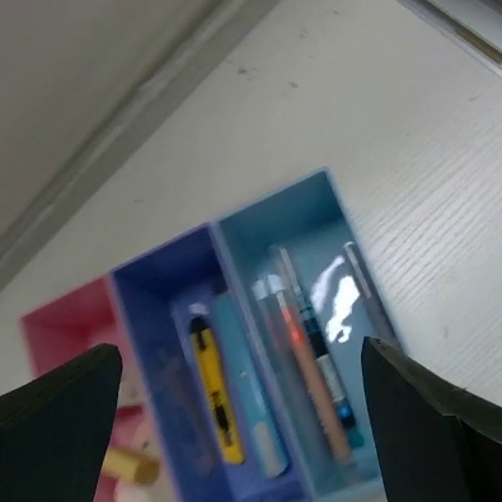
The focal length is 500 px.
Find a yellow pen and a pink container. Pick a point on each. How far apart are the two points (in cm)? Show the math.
Yellow pen: pixel (206, 347), depth ≈ 35.1 cm
Pink container: pixel (79, 320), depth ≈ 36.1 cm
Offset in the image plane ≈ 9.4 cm
Depth offset = 36.1 - 35.1 = 1.0 cm
Total distance = √(offset in the image plane² + depth offset²) = √(9.4² + 1.0²) = 9.5 cm
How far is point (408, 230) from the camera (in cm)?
33.1
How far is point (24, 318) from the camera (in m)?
0.327
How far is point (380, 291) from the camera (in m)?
0.270
